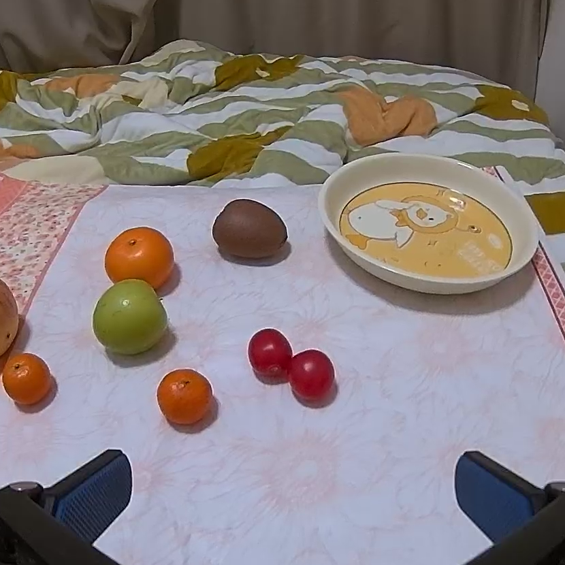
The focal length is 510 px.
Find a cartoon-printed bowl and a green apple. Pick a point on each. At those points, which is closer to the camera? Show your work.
Cartoon-printed bowl: pixel (436, 224), depth ≈ 46.3 cm
Green apple: pixel (130, 314), depth ≈ 34.6 cm
Compare the depths: 34.6 < 46.3
Closer to the camera: green apple
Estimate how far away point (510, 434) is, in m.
0.319
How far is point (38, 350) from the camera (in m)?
0.380
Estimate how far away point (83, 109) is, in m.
1.029
